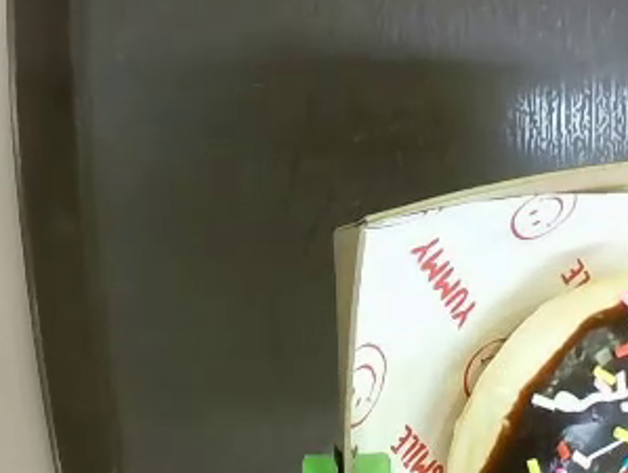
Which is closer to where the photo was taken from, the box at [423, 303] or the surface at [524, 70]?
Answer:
The box at [423, 303]
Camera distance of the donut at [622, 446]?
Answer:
15.0cm
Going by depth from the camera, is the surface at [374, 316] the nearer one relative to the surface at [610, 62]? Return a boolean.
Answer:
True
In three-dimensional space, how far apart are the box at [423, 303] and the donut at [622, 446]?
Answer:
5.6cm
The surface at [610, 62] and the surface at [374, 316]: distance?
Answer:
21.5cm
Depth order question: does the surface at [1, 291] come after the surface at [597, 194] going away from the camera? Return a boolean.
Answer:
True
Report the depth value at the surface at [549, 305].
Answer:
14.9cm
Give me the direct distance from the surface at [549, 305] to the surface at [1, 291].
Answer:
26.5cm
